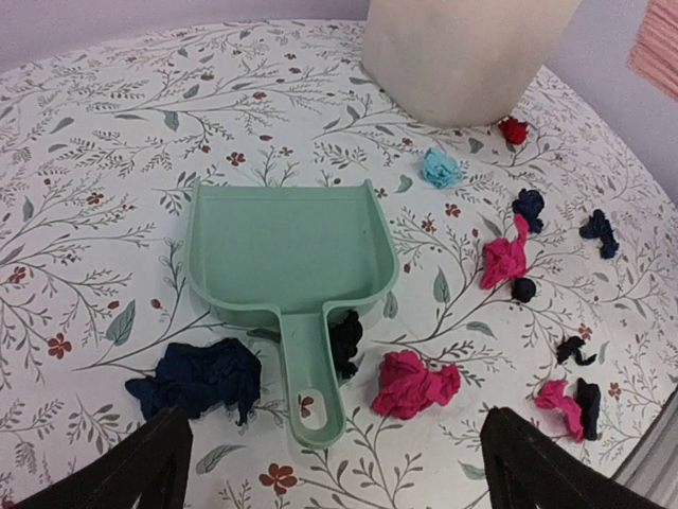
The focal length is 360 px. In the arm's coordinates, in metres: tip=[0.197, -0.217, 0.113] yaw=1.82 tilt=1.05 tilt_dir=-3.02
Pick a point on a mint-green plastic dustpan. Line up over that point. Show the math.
Mint-green plastic dustpan: pixel (286, 259)
Where the gripper would land: (296, 448)
Gap right in the picture: about -0.012 m
Gap up in the picture: about 0.127 m
Picture right, in the arm's axes = (cos(yaw), sin(yaw)) = (cos(1.82), sin(1.82)) = (-0.247, 0.969)
Picture up, in the arm's axes = (-sin(yaw), cos(yaw)) = (-0.969, -0.247)
Move = gap right * picture right + gap up * picture up = -0.012 * (-0.247, 0.969) + 0.127 * (-0.969, -0.247) = (-0.120, -0.043) m
Target = tip + move = (0.197, -0.217) + (-0.120, -0.043) = (0.077, -0.260) m
Length of the move = sqrt((-0.120)^2 + (-0.043)^2) = 0.127 m
Lined up before the move (within 0.02 m)? 0.127 >= 0.02, so no
